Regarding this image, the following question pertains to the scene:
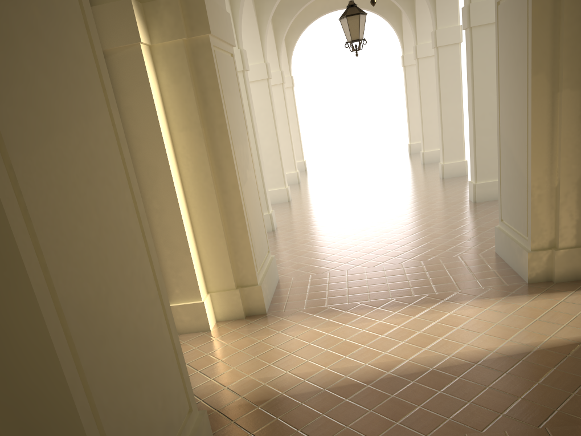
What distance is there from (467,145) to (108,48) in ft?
62.1

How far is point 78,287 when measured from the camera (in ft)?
8.33

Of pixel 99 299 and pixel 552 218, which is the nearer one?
pixel 99 299

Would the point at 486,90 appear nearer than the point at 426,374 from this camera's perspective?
No

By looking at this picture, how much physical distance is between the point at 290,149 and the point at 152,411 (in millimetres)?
16695

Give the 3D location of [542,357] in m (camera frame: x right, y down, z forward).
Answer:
(2.43, 1.33, 4.65)

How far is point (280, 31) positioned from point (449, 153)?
759 cm

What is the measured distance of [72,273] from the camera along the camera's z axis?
2.51 metres

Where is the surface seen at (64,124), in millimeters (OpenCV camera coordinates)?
(-1185, -480, 2721)

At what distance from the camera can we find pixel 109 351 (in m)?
2.71

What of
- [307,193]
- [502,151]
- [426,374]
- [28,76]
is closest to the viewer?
[28,76]

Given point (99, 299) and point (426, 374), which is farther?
point (426, 374)

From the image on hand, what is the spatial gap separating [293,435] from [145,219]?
7.14 feet

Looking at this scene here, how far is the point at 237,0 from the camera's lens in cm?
1117

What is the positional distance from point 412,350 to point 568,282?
100 inches

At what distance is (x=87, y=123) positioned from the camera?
2.97 m

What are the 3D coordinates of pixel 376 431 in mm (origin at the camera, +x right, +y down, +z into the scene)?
(719, 1757, 3928)

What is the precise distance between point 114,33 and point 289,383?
4.30m

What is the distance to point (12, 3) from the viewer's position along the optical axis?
2493 millimetres

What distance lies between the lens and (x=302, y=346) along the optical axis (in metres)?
5.71

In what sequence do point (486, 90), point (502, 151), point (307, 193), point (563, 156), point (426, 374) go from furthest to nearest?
point (307, 193), point (486, 90), point (502, 151), point (563, 156), point (426, 374)

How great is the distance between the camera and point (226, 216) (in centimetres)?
672

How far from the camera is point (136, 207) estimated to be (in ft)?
11.3
